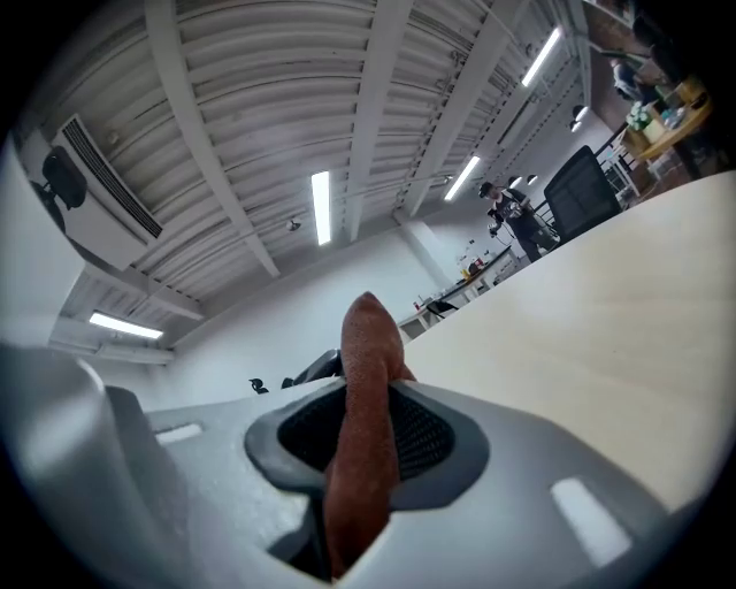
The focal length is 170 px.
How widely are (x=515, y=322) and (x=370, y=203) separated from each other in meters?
3.724

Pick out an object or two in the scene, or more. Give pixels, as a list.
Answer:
- cloth [370, 381]

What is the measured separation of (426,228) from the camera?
405.4 cm

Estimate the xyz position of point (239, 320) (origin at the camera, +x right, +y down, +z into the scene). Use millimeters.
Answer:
(-2568, 506, 2940)

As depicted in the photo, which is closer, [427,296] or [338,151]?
[338,151]

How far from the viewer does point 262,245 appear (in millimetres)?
2425

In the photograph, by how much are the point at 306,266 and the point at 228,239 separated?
1.622 metres

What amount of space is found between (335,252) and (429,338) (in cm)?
346.2

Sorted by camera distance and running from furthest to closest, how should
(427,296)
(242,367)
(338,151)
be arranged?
(427,296) > (242,367) > (338,151)

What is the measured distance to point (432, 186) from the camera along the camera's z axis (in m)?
3.959

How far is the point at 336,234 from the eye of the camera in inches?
146.44

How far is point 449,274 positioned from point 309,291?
3.019m

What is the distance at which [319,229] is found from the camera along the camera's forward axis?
7.537ft

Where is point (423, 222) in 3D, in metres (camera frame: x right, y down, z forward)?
(1.465, -1.959, 4.382)

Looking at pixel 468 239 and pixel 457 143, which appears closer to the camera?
pixel 457 143

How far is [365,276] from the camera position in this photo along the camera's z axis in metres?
3.662

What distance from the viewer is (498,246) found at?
15.092 ft

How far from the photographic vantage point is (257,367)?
9.049 ft
